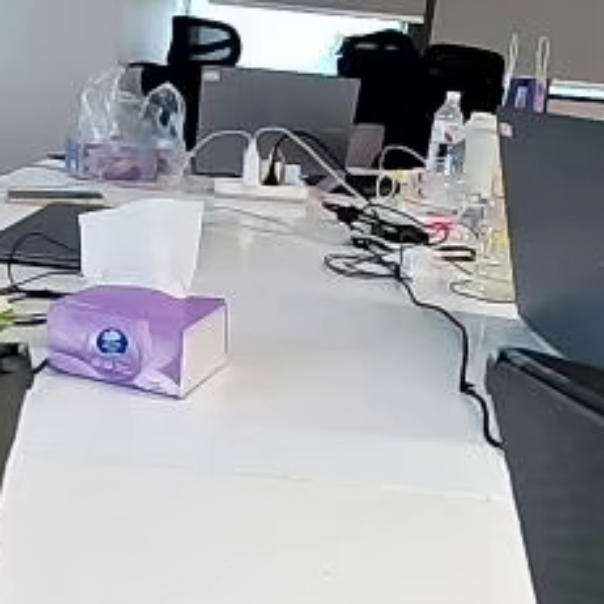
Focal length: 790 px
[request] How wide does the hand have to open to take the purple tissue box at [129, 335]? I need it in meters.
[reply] Maybe 0.076 m.
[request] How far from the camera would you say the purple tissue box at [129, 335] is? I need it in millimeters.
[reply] The camera is 612 mm from the purple tissue box at [129, 335].
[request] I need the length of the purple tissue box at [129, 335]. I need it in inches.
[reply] 5.6 in, roughly.
